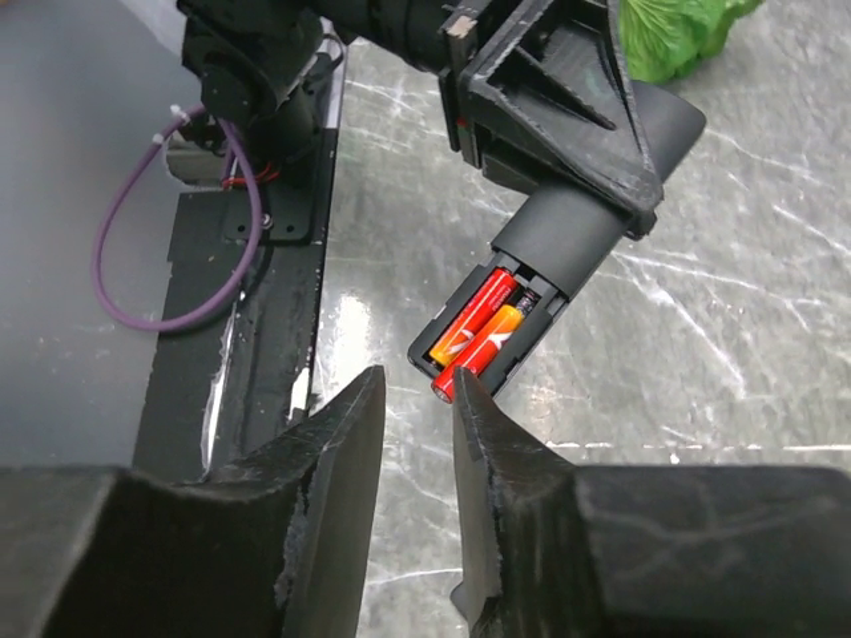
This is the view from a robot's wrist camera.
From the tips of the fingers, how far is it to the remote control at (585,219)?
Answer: 9.6 cm, roughly.
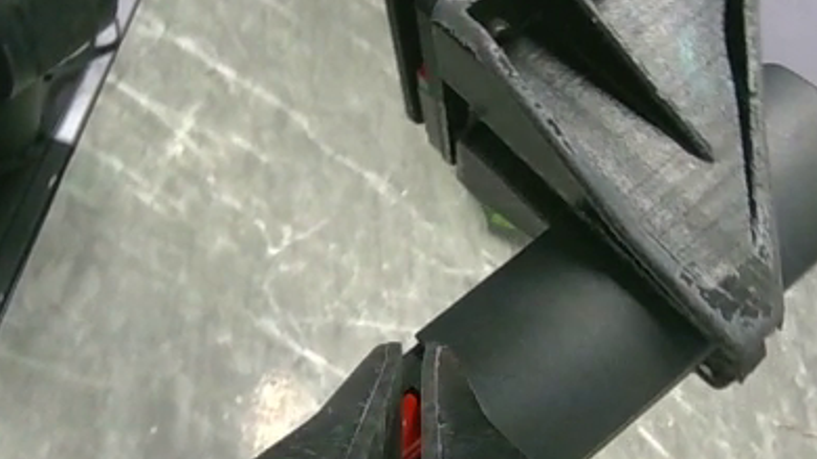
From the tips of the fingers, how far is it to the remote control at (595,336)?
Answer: 3.4 cm, roughly.
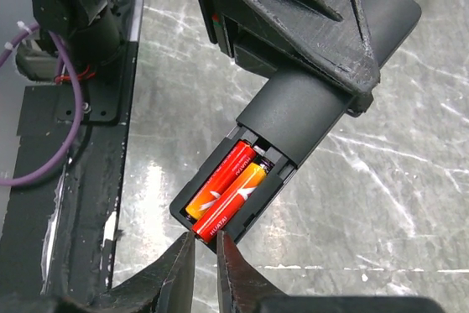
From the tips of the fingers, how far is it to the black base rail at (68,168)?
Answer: 27.2 cm, roughly.
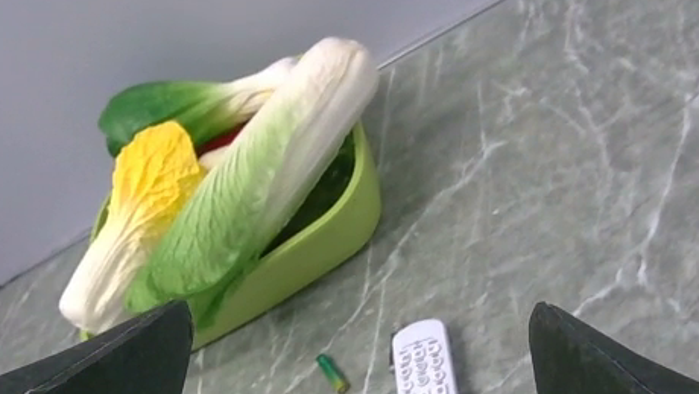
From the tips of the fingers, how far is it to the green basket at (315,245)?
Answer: 38.1 cm, roughly.
